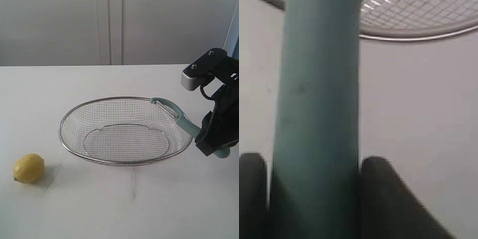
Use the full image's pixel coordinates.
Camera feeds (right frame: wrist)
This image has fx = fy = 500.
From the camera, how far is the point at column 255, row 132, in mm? 269
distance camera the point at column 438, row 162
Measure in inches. 11.1
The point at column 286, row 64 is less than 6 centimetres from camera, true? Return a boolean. false
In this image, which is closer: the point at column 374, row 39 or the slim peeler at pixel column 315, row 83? slim peeler at pixel column 315, row 83
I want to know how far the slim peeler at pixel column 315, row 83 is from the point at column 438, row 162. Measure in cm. 18.2
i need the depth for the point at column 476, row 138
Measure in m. 0.283
